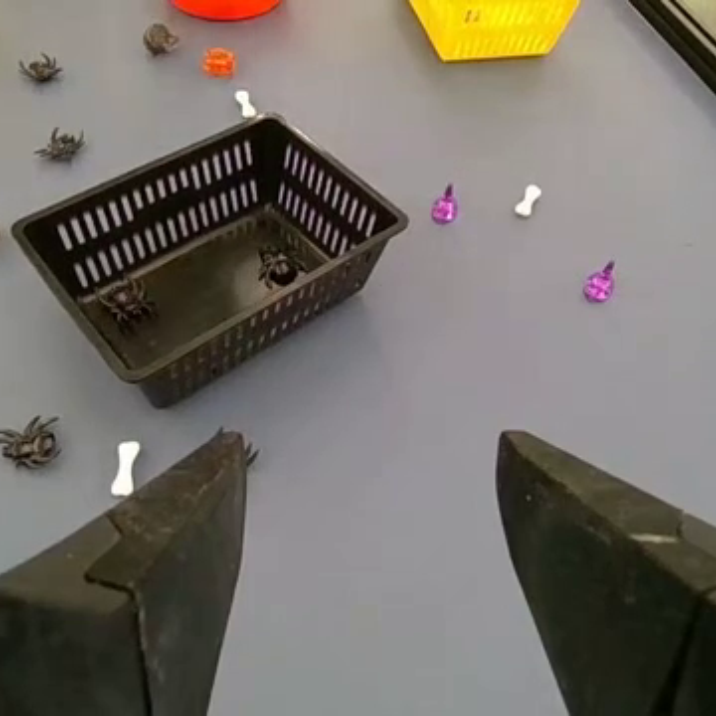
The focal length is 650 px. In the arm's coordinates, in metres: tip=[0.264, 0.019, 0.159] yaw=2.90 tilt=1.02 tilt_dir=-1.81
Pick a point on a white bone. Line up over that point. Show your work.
White bone: pixel (130, 448)
Where the gripper would land: (339, 681)
Offset right in the picture ≈ -0.092 m
Offset up in the picture ≈ 0.093 m
Picture right, in the arm's axes = (cos(yaw), sin(yaw)) = (cos(2.90), sin(2.90)) = (-0.971, 0.239)
Picture up, in the arm's axes = (-sin(yaw), cos(yaw)) = (-0.239, -0.971)
Move = offset right × picture right + offset up × picture up = -0.092 × (-0.971, 0.239) + 0.093 × (-0.239, -0.971) = (0.067, -0.112) m
Goal = tip + move = (0.264, 0.019) + (0.067, -0.112) = (0.331, -0.093) m
Distance to move = √(0.067² + (-0.112)²) = 0.131 m
Lined up before the move (within 0.02 m)? 0.131 ≥ 0.02, so no
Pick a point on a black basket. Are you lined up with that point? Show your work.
Black basket: pixel (174, 225)
Where the gripper would land: (339, 681)
Offset right in the picture ≈ -0.085 m
Offset up in the picture ≈ 0.216 m
Picture right, in the arm's axes = (cos(yaw), sin(yaw)) = (cos(2.90), sin(2.90)) = (-0.971, 0.239)
Picture up, in the arm's axes = (-sin(yaw), cos(yaw)) = (-0.239, -0.971)
Move = offset right × picture right + offset up × picture up = -0.085 × (-0.971, 0.239) + 0.216 × (-0.239, -0.971) = (0.031, -0.230) m
Goal = tip + move = (0.264, 0.019) + (0.031, -0.230) = (0.295, -0.211) m
Distance to move = √(0.031² + (-0.230)²) = 0.232 m
Lined up (within 0.02 m)? 0.232 ≥ 0.02, so no
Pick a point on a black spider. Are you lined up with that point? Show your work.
Black spider: pixel (126, 299)
Where the gripper would land: (339, 681)
Offset right in the picture ≈ -0.108 m
Offset up in the picture ≈ 0.177 m
Picture right, in the arm's axes = (cos(yaw), sin(yaw)) = (cos(2.90), sin(2.90)) = (-0.971, 0.239)
Picture up, in the arm's axes = (-sin(yaw), cos(yaw)) = (-0.239, -0.971)
Move = offset right × picture right + offset up × picture up = -0.108 × (-0.971, 0.239) + 0.177 × (-0.239, -0.971) = (0.063, -0.198) m
Goal = tip + move = (0.264, 0.019) + (0.063, -0.198) = (0.327, -0.179) m
Distance to move = √(0.063² + (-0.198)²) = 0.208 m
Lined up (within 0.02 m)? 0.208 ≥ 0.02, so no
